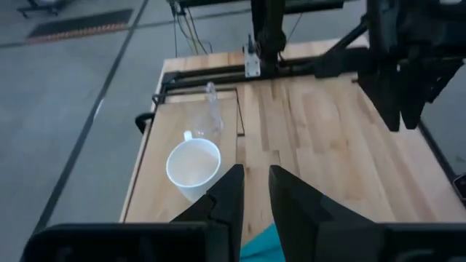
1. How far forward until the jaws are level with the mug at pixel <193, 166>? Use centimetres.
That'd be 27.8 centimetres.
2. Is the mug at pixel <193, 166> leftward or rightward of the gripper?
My answer: left.
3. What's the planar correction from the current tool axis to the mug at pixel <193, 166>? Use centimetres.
It's 8.5 centimetres to the left and 14.3 centimetres down.
